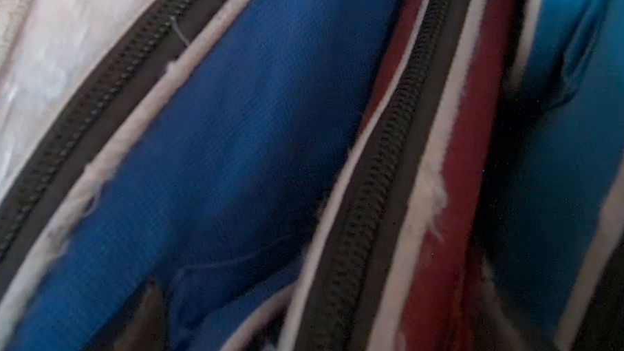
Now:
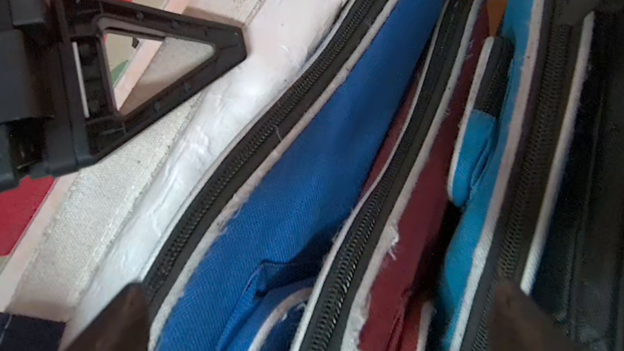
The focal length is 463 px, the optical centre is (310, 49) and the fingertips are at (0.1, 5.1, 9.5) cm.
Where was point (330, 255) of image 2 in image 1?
[319, 233]
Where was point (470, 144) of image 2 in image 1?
[559, 0]
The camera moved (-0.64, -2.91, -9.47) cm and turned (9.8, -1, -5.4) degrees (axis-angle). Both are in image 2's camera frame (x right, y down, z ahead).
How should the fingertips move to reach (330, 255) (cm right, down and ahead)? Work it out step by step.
Match in image 1: (319, 233)
Lens distortion: small, but non-square pixels can throw off triangulation
Depth by eye ~ 18.5 cm
Right of the camera ~ 0.8 cm
Down from the camera ~ 7.7 cm
Offset = (right, down, depth) - fingertips = (0.8, 7.7, 18.5) - (0.1, 5.1, 9.5) = (0.7, 2.6, 9.0) cm
Between the fingers? no
